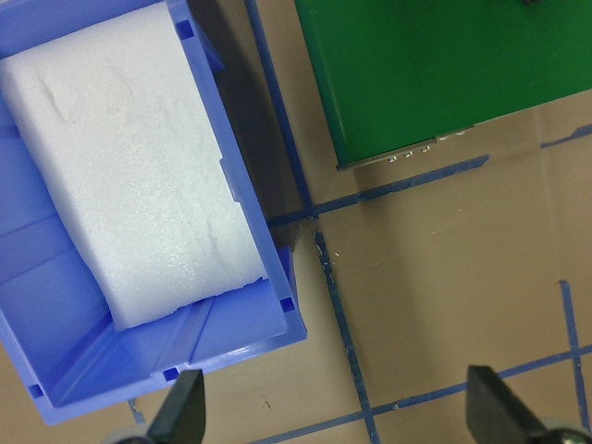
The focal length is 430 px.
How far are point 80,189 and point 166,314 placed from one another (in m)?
0.140

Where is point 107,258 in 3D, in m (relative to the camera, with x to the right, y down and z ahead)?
(-0.181, 0.033, 0.399)

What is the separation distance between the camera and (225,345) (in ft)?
1.038

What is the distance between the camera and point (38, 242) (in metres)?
0.356

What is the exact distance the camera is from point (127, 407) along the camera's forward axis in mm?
469

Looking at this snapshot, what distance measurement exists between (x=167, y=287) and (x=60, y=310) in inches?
3.55

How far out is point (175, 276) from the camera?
0.406m

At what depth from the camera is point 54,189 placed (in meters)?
0.384

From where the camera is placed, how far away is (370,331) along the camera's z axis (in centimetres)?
46.1

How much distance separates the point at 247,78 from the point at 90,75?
5.25 inches

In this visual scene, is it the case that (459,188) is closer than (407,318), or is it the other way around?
(459,188)

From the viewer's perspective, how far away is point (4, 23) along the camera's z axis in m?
0.333

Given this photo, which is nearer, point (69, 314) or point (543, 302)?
point (69, 314)

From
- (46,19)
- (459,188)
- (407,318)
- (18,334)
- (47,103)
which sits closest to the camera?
(18,334)

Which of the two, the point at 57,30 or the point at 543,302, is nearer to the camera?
the point at 57,30

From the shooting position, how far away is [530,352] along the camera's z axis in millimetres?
478

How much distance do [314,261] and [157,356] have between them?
0.175 meters

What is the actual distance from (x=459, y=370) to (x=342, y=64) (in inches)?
13.83

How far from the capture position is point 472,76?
336 mm

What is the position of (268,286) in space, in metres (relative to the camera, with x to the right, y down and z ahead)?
(-0.032, 0.057, 0.392)

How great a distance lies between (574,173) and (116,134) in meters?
0.440

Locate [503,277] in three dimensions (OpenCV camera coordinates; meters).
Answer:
(0.211, 0.058, 0.454)

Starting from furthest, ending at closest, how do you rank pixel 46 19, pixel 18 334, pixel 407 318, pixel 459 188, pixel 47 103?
pixel 407 318 → pixel 459 188 → pixel 47 103 → pixel 46 19 → pixel 18 334
